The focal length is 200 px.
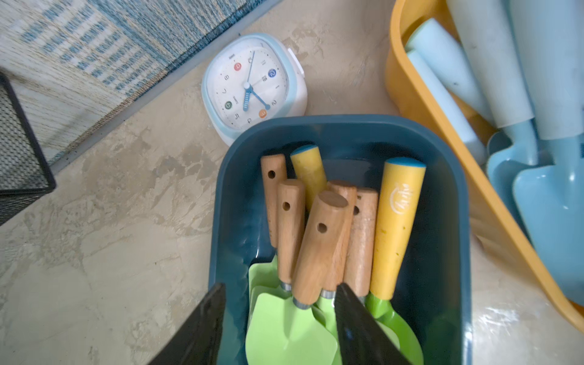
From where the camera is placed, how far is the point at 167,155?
9.50 inches

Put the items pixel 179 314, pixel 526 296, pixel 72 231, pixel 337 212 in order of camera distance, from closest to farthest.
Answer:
pixel 337 212 < pixel 526 296 < pixel 179 314 < pixel 72 231

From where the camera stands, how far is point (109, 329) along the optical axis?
25.0 centimetres

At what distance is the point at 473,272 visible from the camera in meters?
0.168

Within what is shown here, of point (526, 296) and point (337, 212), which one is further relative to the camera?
point (526, 296)

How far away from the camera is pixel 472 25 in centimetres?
14.3

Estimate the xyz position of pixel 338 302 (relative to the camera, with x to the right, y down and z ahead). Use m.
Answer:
(0.025, 0.053, 0.092)

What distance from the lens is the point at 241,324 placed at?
18.3 cm

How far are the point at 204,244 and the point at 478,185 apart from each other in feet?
0.782

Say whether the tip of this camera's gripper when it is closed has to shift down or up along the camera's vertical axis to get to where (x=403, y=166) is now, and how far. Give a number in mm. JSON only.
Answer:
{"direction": "up", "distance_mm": 57}

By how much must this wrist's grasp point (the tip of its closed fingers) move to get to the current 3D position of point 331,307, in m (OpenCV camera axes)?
(0.037, 0.045, 0.066)

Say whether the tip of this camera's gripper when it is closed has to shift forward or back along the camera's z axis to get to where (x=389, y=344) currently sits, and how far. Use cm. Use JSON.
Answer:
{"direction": "back", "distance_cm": 3.4}

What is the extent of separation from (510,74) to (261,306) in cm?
24.5

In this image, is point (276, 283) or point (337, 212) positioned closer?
point (337, 212)

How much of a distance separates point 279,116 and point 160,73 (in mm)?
198

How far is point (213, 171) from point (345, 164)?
14.0 cm

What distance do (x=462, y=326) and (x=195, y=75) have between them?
30.8 centimetres

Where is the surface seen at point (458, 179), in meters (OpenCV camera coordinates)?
(0.104, 0.001, 0.121)

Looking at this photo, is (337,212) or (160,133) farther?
(160,133)

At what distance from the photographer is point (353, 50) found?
0.672 feet

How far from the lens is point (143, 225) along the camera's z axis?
24.6 centimetres

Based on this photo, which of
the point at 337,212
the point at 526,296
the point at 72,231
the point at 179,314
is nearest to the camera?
the point at 337,212

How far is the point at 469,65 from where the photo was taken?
15.2 cm

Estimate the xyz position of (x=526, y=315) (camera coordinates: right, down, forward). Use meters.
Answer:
(0.190, 0.101, 0.160)

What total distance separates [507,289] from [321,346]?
0.155 m

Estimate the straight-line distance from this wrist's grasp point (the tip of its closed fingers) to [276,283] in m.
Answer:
0.103

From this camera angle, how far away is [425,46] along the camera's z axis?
0.157 meters
